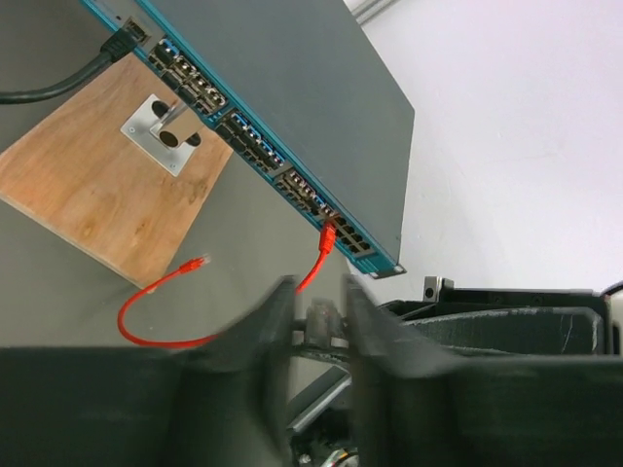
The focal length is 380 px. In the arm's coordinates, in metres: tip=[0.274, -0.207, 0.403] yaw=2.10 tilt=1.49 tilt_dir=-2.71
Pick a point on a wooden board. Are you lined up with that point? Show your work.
Wooden board: pixel (74, 174)
Spot straight below the gripper: (17, 394)
Offset right in the picture ≈ -0.039 m, after correcting for the viewing angle (in raw pixels, the point is right of the landing spot)
Offset up in the picture ≈ 0.243 m
Picture right, in the arm's axes = (cos(yaw), sin(yaw)) = (cos(2.10), sin(2.10)) = (-0.505, 0.863)
Picture up, in the arm's axes = (-sin(yaw), cos(yaw)) = (-0.863, -0.505)
Move = offset right × picture right + offset up × picture up = -0.039 × (-0.505, 0.863) + 0.243 × (-0.863, -0.505) = (-0.190, -0.156) m
Target = tip + move = (0.274, -0.207) + (-0.190, -0.156) = (0.084, -0.363) m
Length of the move = √((-0.190)² + (-0.156)²) = 0.246 m
Lined up (within 0.02 m)? 0.246 ≥ 0.02, so no
